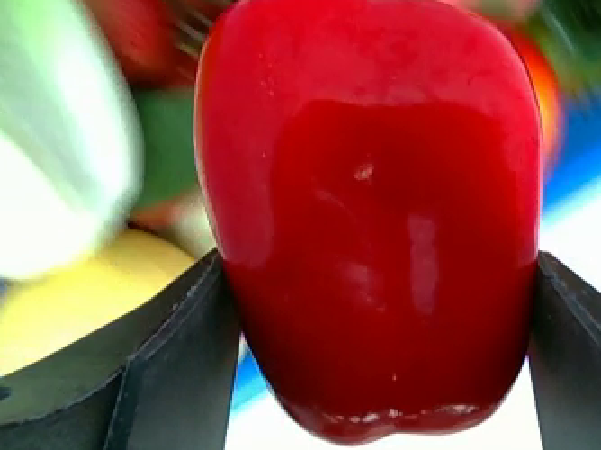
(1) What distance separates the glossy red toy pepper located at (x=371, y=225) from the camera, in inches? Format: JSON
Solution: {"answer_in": 4.4}
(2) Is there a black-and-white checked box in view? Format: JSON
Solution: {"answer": false}
